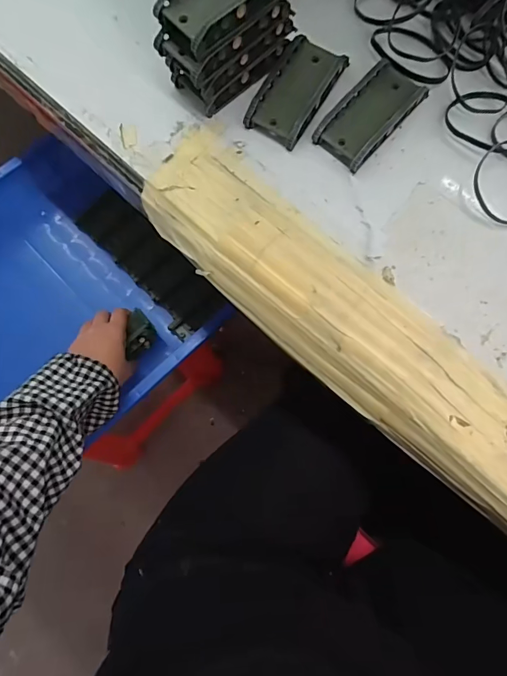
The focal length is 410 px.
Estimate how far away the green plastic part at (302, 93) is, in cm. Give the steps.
Edges: (322, 48), (265, 134)
Real size ≈ 8.0 cm
Size in pixels = √((322 - 265)² + (134 - 48)²) = 103 px
Distance from the camera = focal length · real size / size in pixels = 410 · 8.0 / 103 = 31.8 cm
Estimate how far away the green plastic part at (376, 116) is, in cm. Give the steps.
Edges: (403, 76), (331, 154)
Real size ≈ 8.2 cm
Size in pixels = √((403 - 331)² + (154 - 76)²) = 106 px
Distance from the camera = focal length · real size / size in pixels = 410 · 8.2 / 106 = 31.7 cm
